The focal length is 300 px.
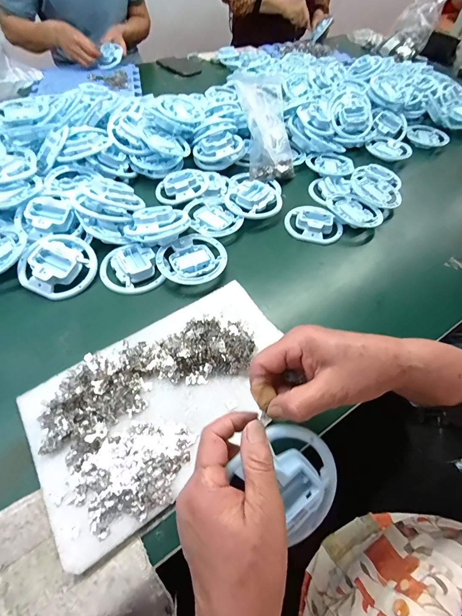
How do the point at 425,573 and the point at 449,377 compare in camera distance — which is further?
the point at 425,573

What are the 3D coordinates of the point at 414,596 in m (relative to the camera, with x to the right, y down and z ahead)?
(0.161, 0.253, 0.260)

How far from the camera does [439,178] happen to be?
75.8 centimetres

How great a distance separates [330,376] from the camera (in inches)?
9.01

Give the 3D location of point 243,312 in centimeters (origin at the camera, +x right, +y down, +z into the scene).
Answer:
(1.7, 0.6, 41.2)

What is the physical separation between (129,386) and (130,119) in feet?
1.82

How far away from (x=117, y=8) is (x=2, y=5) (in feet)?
1.17

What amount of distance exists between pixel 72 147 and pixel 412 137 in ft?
2.64

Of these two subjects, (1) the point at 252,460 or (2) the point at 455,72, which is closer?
(1) the point at 252,460

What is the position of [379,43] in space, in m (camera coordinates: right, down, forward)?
(0.610, -1.085, 1.218)

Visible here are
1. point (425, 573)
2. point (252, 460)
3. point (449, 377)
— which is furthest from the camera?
point (425, 573)

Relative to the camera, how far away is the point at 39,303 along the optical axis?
1.374ft

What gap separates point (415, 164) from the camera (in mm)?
744

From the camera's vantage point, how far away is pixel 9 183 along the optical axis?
493 millimetres

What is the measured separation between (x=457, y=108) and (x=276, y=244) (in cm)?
75.9

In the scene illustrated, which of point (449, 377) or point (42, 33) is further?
point (42, 33)

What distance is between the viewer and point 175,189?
0.56 metres

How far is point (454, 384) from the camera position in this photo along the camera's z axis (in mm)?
246

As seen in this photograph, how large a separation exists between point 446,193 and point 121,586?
0.98 meters

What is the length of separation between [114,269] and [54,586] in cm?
35.7

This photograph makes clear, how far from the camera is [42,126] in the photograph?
22.90 inches

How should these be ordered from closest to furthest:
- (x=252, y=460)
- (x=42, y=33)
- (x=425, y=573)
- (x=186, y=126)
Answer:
(x=252, y=460) → (x=425, y=573) → (x=186, y=126) → (x=42, y=33)

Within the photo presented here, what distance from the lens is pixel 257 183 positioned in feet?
1.84
